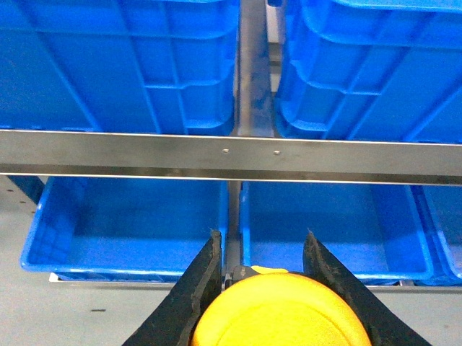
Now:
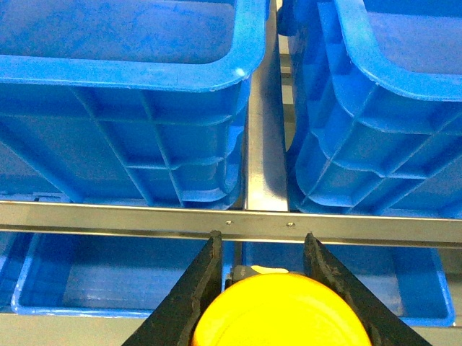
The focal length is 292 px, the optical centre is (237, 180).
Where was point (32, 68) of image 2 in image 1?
out of view
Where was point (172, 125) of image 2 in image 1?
[182, 39]
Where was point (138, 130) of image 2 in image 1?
[156, 45]
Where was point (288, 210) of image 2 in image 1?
[274, 136]
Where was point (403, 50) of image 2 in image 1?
hidden
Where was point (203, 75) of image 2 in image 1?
out of view
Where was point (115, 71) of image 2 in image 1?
out of view
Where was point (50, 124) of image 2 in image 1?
[89, 40]
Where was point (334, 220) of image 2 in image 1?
[313, 147]
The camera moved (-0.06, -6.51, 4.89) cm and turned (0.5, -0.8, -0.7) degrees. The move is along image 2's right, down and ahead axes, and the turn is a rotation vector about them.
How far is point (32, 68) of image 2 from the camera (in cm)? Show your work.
In image 1: out of view, so can't triangulate
Depth by eye ≈ 11.5 cm
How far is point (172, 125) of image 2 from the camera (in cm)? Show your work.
In image 1: (182, 39)
Lens distortion: small
With the camera's turn undone = (182, 39) rotated by (-0.5, 0.8, 0.7) degrees = (188, 42)
Disparity in y = 42 − 125 = -83 px
Pixels from centre = 42 − 180 = -138 px
Depth = (focal length × move down − pixels from centre × move ahead) ÷ disparity = (292 × (-6.51) − (-138) × 4.89) ÷ (-83) = (-1900.92 − (-674.82)) ÷ (-83) = -1226.1 ÷ (-83) = 14.8 cm
